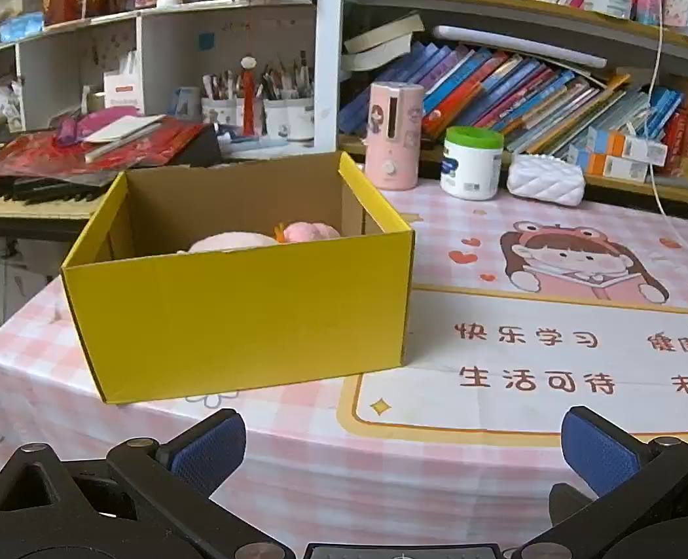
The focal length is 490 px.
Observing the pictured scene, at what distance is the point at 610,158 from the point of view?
779mm

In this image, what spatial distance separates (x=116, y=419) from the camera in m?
0.363

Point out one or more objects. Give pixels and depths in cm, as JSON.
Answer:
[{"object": "pink checked tablecloth", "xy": [299, 465], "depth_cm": 33.8}, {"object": "white quilted pouch", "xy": [546, 180], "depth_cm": 73.1}, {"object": "pink cylinder", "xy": [394, 135], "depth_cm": 73.4}, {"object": "green lid", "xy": [473, 138], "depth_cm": 70.5}, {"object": "open box", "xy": [247, 314], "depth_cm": 33.5}]

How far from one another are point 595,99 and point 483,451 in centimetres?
75.4

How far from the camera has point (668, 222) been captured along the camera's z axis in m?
0.717

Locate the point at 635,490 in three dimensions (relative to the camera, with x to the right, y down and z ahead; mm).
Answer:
(50, 37, 69)

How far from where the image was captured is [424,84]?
851 millimetres

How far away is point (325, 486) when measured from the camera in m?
0.343

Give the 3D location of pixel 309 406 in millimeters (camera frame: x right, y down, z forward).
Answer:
(-27, 94, 356)

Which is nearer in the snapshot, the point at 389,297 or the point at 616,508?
the point at 616,508

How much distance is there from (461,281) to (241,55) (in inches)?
34.74

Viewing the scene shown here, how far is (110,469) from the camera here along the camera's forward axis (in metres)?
0.086

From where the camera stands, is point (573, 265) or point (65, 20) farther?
point (65, 20)

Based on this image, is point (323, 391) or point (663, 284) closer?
point (323, 391)

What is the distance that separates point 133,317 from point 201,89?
2.944ft

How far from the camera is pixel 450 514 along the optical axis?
1.083ft

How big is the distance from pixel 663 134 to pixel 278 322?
0.857 meters

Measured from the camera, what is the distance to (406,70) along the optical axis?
84.4 cm
